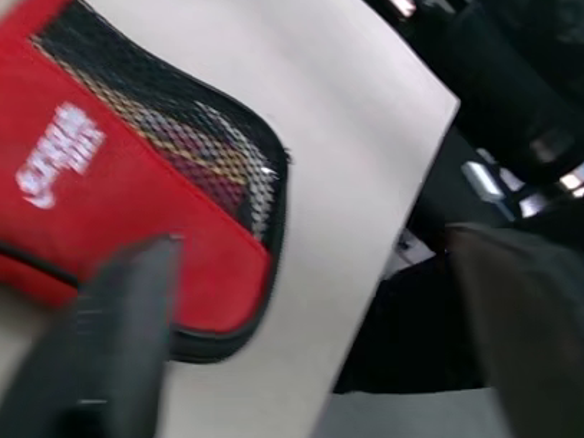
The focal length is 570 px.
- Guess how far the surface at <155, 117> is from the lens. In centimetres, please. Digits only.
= 19.8
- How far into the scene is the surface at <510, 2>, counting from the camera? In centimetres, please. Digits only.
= 128.9
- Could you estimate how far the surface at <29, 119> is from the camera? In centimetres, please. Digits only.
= 15.6
